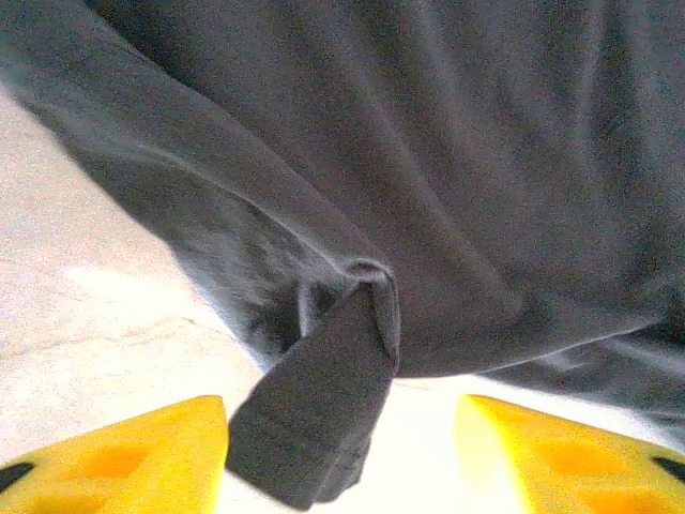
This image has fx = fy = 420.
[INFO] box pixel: Can't see any box.
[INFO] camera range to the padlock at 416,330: Not visible.
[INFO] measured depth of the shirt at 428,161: 20 cm.
